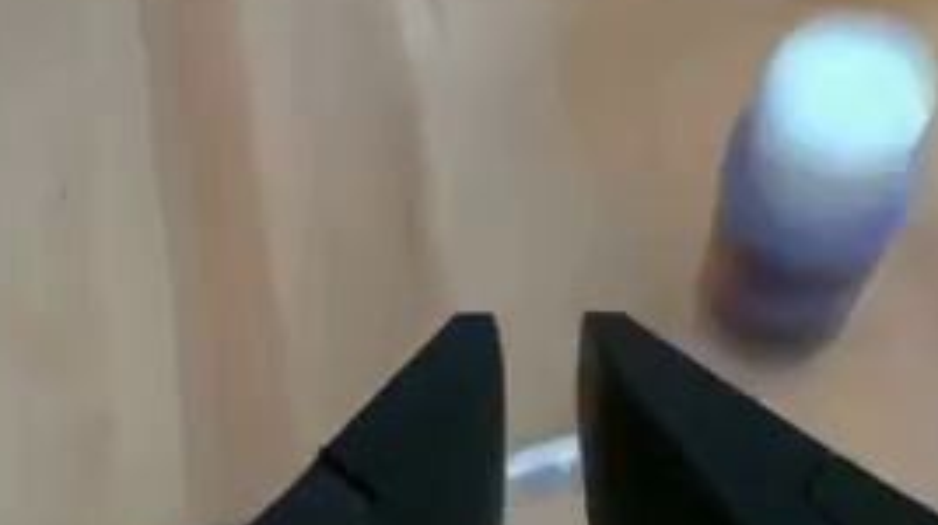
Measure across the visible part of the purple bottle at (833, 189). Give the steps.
Physical span ~ 3.3 cm
Edge pixels: (722, 160), (908, 209)
Span in pixels = sqrt((908 - 722)**2 + (209 - 160)**2) = 192 px
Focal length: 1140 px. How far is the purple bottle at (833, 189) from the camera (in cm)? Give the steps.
Distance from the camera = focal length * physical span / span in pixels = 1140 * 3.3 / 192 = 19.6 cm
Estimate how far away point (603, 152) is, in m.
0.300
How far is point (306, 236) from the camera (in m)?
0.300
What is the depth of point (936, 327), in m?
0.269
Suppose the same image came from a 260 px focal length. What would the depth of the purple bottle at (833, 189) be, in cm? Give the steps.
Distance from the camera = focal length * physical span / span in pixels = 260 * 3.3 / 192 = 4.5 cm
